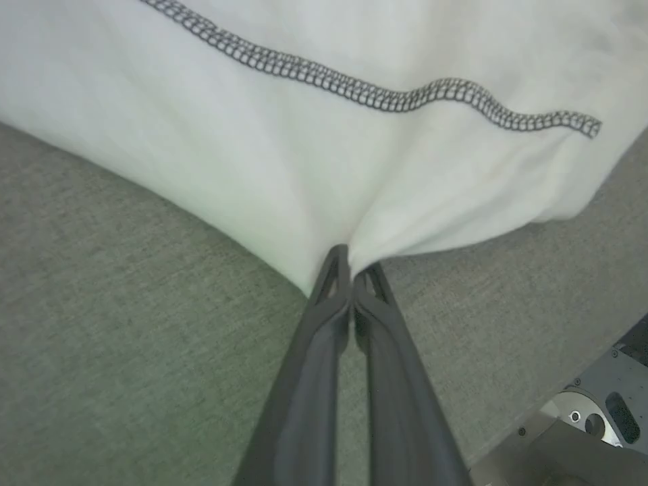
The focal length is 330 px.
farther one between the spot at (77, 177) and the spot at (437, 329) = spot at (437, 329)
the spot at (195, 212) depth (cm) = 10.6
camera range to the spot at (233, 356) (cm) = 10.6
